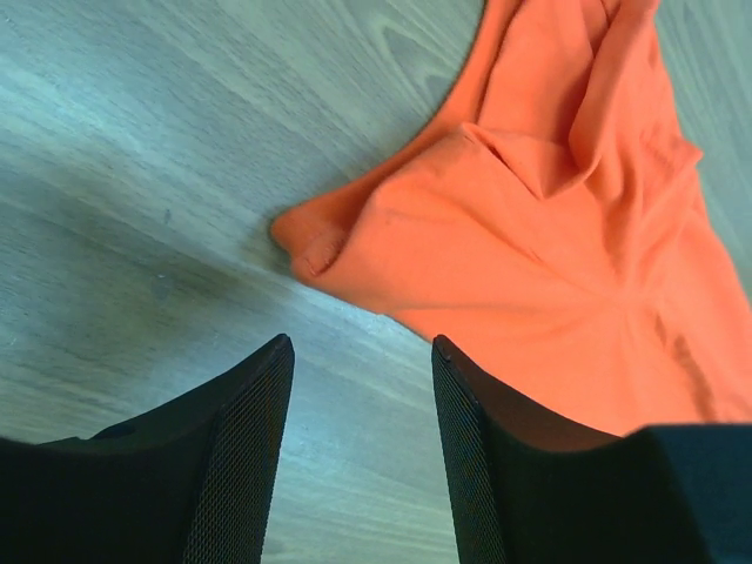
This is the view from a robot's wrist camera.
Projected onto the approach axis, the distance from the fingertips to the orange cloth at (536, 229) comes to 7.5 centimeters.
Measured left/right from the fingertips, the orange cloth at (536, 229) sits 7.9 centimeters right.
